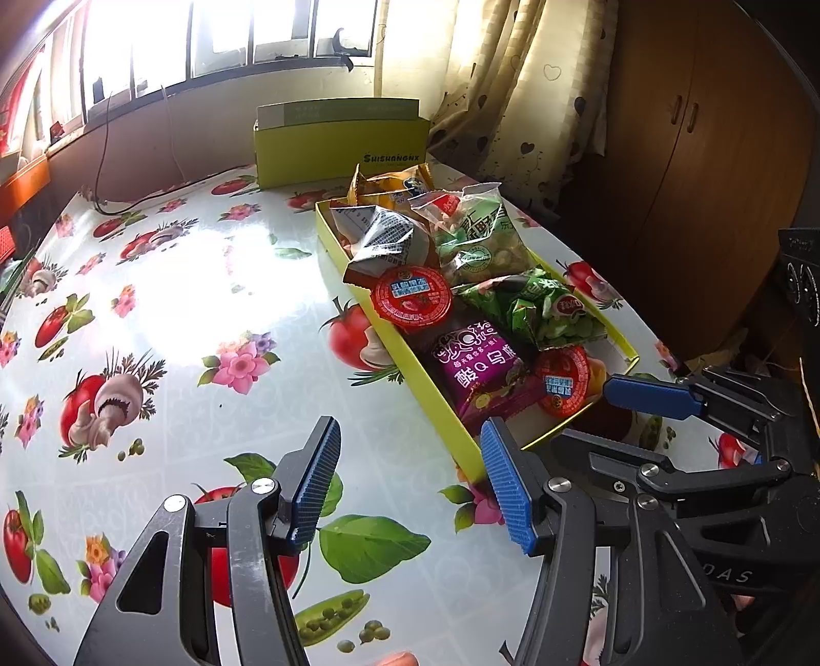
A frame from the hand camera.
Please tell me the depth of the red cup lid as seen from the camera.
~18.3 cm
Please tell me the depth of the table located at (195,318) as seen from the camera.
~21.4 cm
Does the red cup lid measure wider than 6 cm across? Reply YES or NO.
NO
Distance between the red cup lid located at (413,296) and the table please
~17.8 cm
